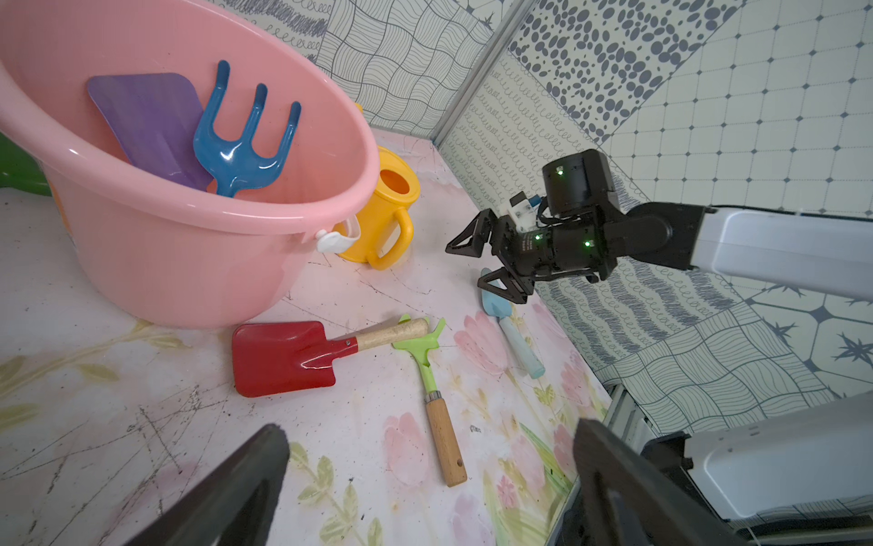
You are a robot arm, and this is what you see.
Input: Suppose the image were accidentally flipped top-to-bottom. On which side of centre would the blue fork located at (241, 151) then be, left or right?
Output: left
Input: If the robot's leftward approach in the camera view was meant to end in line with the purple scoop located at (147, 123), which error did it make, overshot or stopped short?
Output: stopped short
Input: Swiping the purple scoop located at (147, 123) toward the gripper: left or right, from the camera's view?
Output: right
